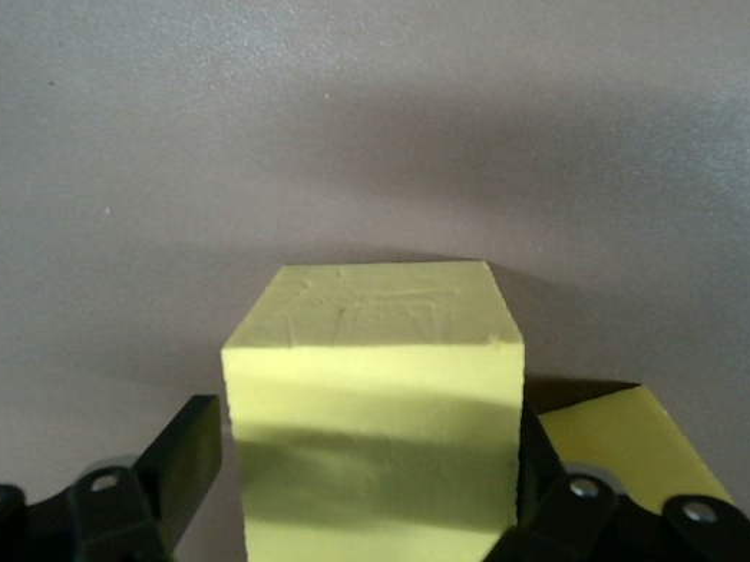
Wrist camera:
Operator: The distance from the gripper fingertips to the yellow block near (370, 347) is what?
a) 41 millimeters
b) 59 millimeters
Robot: b) 59 millimeters
